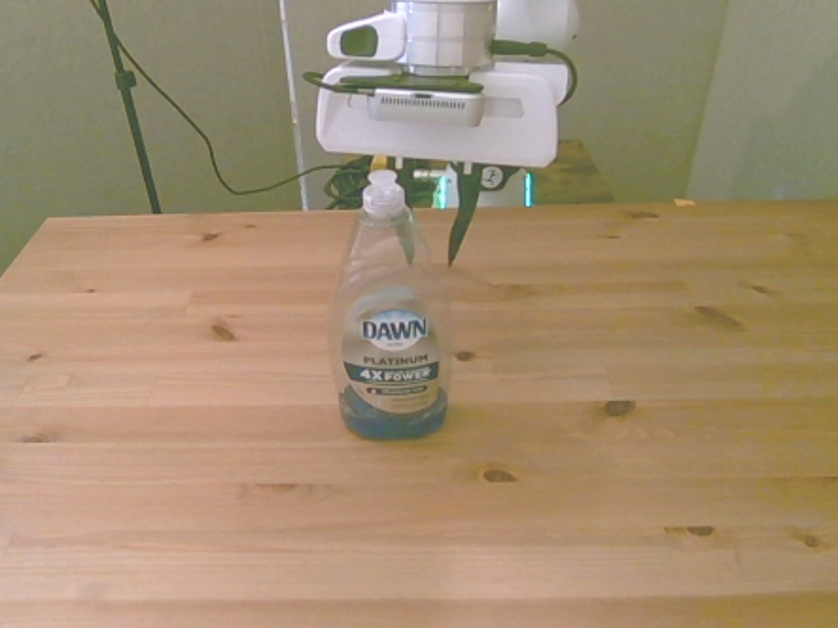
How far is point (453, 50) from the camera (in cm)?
55.7
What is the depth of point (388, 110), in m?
0.61
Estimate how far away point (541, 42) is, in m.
0.57
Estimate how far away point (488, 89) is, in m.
0.59
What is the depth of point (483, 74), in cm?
58.0
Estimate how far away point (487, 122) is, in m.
0.59
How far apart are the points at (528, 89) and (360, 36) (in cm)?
13.7
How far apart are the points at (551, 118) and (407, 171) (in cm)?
12.7
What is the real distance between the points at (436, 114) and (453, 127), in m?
0.02
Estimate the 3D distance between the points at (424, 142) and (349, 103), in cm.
7.1
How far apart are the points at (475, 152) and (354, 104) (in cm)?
10.7
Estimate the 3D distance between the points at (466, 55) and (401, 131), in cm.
8.4
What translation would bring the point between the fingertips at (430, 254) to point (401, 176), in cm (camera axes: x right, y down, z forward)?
-2.7, -6.6, -3.3
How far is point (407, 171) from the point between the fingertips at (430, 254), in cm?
8.2
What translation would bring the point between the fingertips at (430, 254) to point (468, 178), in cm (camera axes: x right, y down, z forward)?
2.8, -6.3, -4.6
